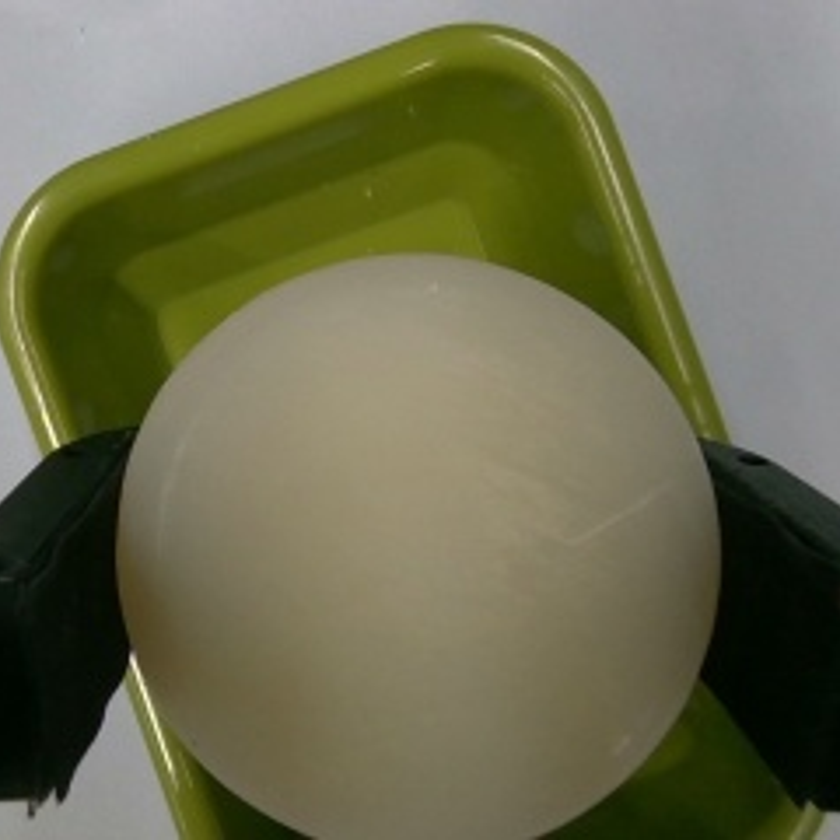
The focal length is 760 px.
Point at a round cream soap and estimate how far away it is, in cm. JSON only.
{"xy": [421, 516], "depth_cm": 7.2}
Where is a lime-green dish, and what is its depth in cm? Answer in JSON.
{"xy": [435, 148], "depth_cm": 12.5}
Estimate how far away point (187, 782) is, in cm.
10.8
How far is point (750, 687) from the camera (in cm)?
7.9
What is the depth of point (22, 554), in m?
0.066
